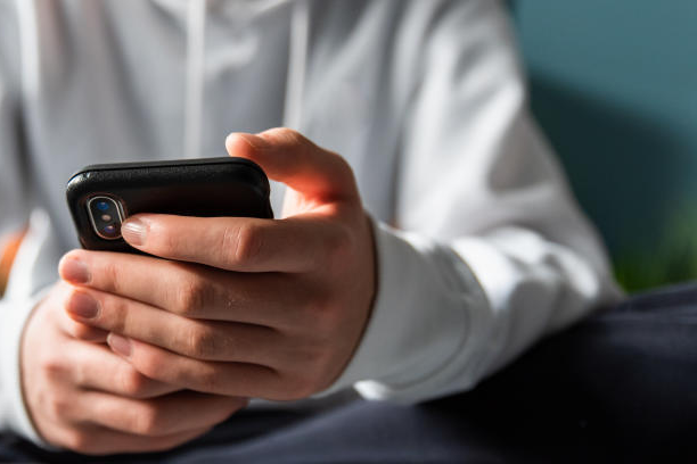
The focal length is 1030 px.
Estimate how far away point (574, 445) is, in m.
0.480
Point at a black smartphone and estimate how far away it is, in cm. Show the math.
Pixel: (163, 193)
Edges: (70, 207), (268, 180)
Size in the image = √((268 − 70)² + (207 − 180)²) = 200 px
Physical size ≈ 7.4 cm
Distance = focal length × physical size ÷ size in the image = 1030 × 7.4 ÷ 200 = 38.1 cm
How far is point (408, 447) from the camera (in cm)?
50.0
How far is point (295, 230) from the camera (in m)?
0.378
